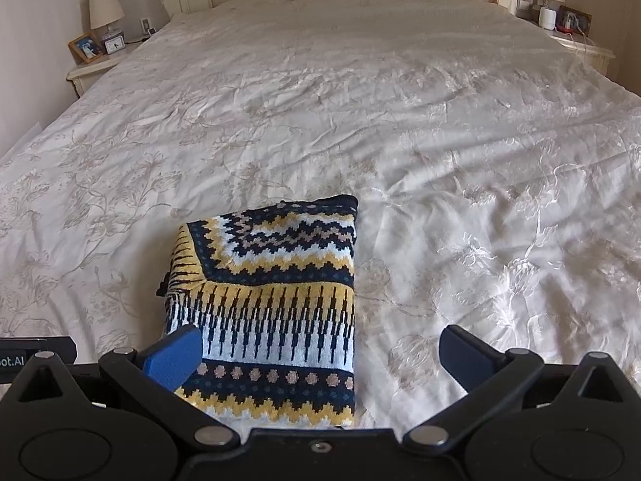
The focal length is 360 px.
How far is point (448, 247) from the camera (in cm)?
41.9
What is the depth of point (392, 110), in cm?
65.9
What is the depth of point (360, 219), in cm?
45.8
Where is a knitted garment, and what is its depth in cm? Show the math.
Position in the image: (263, 280)
Edge pixels: (166, 307), (353, 310)
Span in the image = √((353 − 166)² + (310 − 307)²) = 187 px
Real span ≈ 17.6 cm
Depth = focal length × real span ÷ span in the image = 360 × 17.6 ÷ 187 = 33.9 cm
